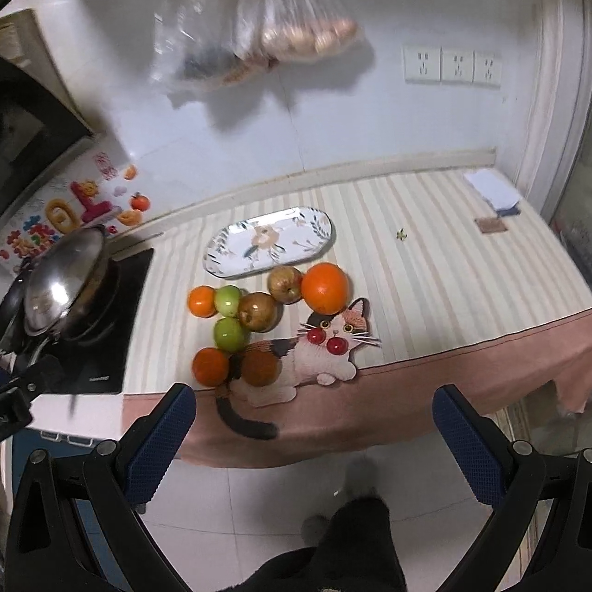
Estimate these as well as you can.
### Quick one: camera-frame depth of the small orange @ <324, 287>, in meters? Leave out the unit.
0.442

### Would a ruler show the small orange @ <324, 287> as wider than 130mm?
No

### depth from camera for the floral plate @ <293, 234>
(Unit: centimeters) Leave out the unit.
59.0

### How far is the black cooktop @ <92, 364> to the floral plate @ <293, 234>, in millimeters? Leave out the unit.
561

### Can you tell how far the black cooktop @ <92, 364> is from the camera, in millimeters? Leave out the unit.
513

